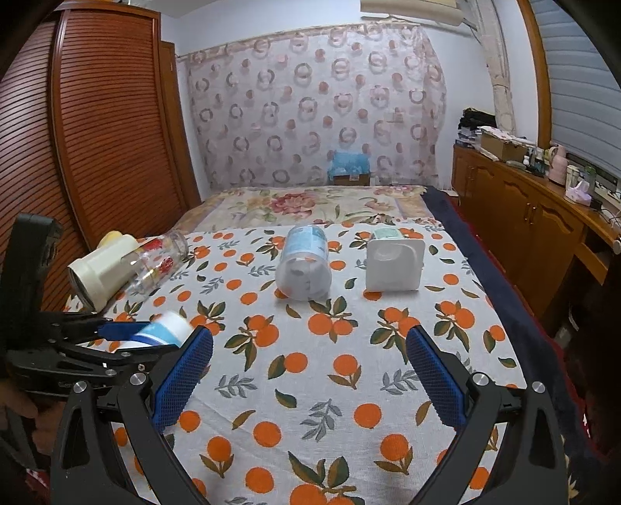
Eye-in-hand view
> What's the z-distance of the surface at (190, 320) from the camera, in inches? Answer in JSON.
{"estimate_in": 10}
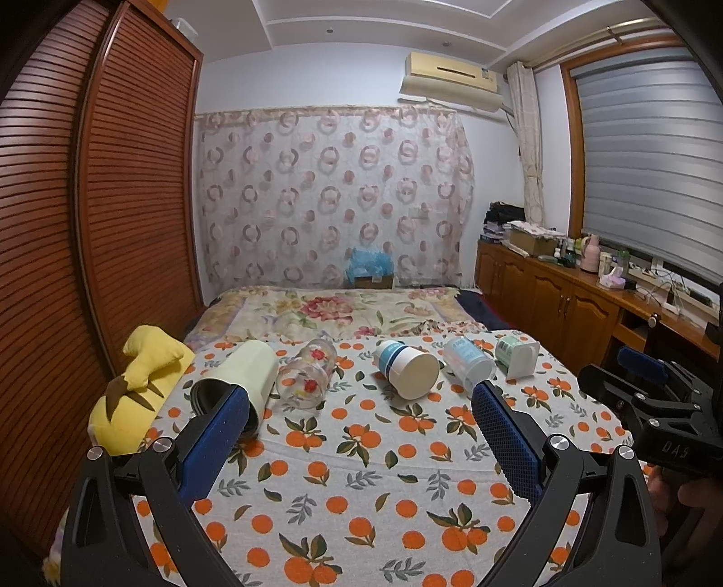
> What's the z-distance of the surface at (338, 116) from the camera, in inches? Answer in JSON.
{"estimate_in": 73}
